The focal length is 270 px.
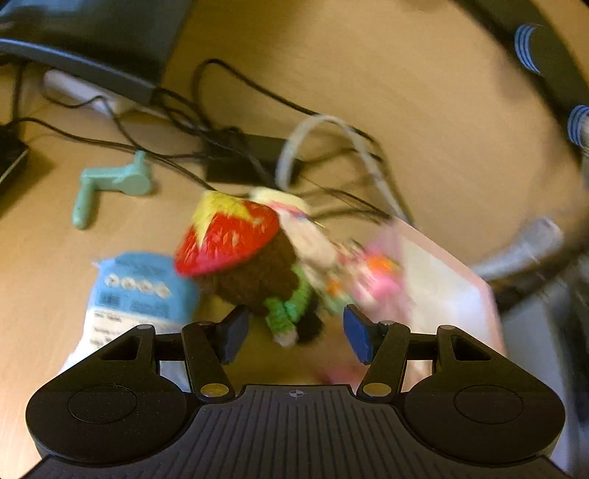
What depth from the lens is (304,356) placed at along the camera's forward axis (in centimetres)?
19.7

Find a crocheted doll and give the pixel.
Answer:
(253, 265)

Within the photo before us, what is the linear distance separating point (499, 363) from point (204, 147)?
12.02 inches

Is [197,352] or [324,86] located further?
[324,86]

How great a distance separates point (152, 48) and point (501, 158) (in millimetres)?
400

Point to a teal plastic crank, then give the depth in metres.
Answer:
(110, 184), 0.188 metres

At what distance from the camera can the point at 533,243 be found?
1.048 ft

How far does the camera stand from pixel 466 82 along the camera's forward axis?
23.0 cm

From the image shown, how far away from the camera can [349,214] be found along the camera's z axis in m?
0.34

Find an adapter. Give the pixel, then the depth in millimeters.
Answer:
[251,155], 260 millimeters

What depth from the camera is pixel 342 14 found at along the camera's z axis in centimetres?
21.3

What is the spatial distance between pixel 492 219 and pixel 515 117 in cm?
16.2

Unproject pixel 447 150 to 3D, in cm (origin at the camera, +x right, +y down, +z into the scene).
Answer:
(19.0, -11.9, 29.4)

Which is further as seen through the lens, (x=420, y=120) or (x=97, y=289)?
(x=420, y=120)

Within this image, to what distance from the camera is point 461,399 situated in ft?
0.16

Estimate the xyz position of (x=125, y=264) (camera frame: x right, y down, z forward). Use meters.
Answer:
(-0.095, 0.010, 0.133)

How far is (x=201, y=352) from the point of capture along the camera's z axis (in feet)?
0.26

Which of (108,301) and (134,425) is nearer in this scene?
(134,425)

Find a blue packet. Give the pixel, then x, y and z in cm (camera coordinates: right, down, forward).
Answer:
[140, 287], at (-8.2, 2.2, 12.8)

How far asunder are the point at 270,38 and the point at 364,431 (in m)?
0.34

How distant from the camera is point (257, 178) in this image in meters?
0.28
